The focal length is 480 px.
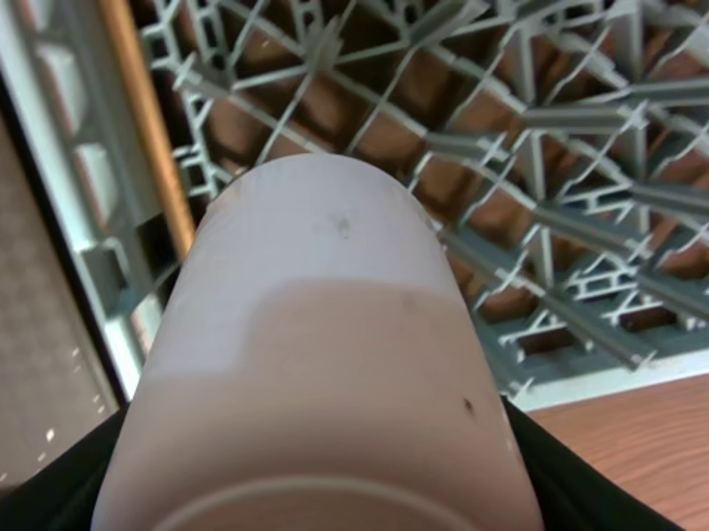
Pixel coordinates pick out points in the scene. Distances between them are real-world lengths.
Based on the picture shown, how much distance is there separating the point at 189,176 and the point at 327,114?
0.270 ft

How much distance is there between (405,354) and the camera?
0.07 metres

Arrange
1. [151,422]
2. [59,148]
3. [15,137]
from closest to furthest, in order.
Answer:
[151,422] → [59,148] → [15,137]

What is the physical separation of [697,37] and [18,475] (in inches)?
18.80

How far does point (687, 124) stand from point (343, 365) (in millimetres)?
279

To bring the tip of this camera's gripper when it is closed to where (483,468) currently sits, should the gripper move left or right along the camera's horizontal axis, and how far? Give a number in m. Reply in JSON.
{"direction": "right", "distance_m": 0.027}

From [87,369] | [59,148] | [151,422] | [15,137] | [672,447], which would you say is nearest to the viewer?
[151,422]

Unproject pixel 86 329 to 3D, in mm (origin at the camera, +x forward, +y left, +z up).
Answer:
(279, 165, -40)

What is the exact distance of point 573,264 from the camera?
292 millimetres

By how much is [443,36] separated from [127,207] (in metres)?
0.16

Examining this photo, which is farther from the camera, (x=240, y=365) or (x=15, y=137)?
(x=15, y=137)

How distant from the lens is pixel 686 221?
283 mm

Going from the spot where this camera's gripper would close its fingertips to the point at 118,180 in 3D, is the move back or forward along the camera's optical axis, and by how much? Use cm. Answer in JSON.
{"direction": "forward", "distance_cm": 10.9}

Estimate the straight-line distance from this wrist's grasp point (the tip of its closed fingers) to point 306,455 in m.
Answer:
0.04

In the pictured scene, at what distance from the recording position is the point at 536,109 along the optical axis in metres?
0.25

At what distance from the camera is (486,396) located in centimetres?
7.4

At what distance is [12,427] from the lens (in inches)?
11.54

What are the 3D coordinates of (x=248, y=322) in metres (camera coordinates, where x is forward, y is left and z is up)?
(0.070, 0.016, -0.008)

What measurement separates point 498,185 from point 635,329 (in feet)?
0.47

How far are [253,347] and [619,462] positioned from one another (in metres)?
0.37

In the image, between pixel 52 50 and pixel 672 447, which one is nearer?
pixel 52 50

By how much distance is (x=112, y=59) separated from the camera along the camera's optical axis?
0.22 metres

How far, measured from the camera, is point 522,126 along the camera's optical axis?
0.26 meters

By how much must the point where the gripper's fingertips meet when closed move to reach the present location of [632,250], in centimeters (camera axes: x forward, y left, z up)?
(10.9, -12.1, 4.1)

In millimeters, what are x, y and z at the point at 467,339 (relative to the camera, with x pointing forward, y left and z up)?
(83, -19, -13)

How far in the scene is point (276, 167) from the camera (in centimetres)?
10.9
